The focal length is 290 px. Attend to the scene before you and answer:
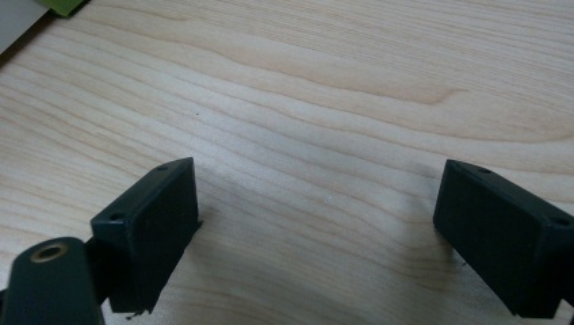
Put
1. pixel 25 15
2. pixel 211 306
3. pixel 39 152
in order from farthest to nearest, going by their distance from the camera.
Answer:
pixel 25 15
pixel 39 152
pixel 211 306

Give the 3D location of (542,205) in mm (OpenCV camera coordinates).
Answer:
(55, 9, 62)

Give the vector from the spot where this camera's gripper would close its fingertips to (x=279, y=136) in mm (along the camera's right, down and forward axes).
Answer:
(-12, -19, 4)

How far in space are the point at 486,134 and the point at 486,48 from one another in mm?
51

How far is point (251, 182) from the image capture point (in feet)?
0.35

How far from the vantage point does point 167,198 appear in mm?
71

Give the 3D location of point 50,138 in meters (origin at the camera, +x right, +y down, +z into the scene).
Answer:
(-0.094, -0.010, 0.116)

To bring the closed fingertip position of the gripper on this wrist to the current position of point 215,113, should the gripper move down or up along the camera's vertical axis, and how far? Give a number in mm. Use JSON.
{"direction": "up", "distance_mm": 29}

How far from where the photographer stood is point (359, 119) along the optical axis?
0.12m

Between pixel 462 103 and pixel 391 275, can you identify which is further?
pixel 462 103

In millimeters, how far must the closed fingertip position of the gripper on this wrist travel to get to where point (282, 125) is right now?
27

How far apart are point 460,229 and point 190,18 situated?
0.15 meters

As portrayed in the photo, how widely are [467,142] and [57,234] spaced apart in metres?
0.15

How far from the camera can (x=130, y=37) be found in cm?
14.3

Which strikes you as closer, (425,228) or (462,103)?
(425,228)

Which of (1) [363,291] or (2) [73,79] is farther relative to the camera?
(2) [73,79]

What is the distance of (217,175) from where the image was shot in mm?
109

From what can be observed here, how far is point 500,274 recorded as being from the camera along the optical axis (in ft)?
0.22

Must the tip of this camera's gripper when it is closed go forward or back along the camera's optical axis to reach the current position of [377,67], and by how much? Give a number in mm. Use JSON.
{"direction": "forward", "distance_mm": 21}

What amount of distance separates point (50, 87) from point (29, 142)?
0.03 metres

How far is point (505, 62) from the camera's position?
0.13 m

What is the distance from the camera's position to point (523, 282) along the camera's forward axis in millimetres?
61

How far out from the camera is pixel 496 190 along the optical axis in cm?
6.8

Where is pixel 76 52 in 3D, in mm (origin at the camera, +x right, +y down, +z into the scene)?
(-100, -53, 139)

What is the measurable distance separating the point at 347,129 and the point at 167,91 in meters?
0.08

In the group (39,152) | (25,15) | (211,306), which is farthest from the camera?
(25,15)
